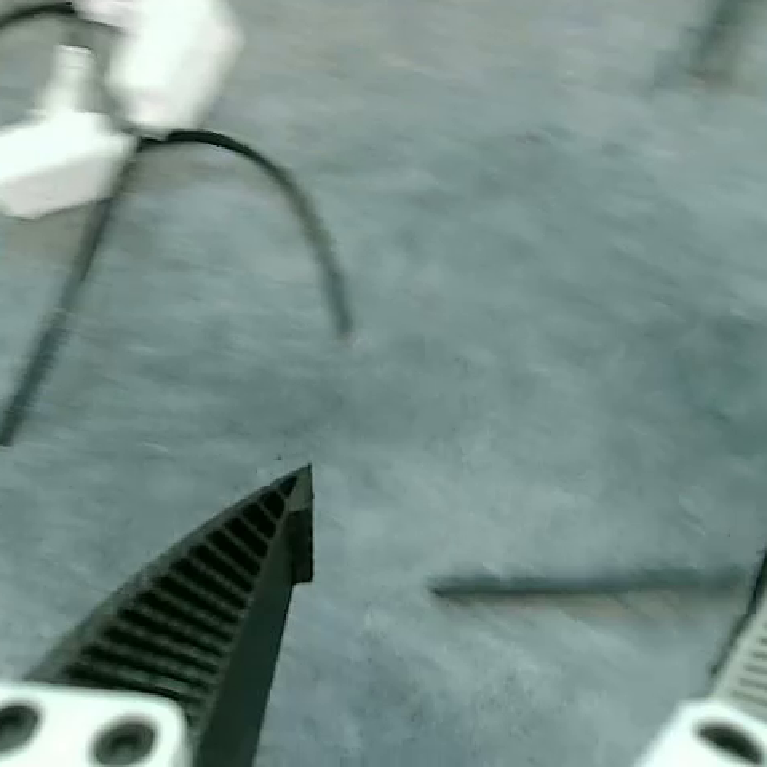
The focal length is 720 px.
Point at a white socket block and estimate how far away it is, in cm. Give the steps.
Position in the image: (178, 48)
Opposite edges: (122, 36), (221, 84)
Apparent size = √((221 - 122)² + (84 - 36)²) = 110 px
Real size ≈ 3.8 cm
Depth = focal length · real size / apparent size = 720 · 3.8 / 110 = 24.9 cm
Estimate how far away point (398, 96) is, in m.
0.246
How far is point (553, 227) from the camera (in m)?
0.220
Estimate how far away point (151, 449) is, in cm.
24.2
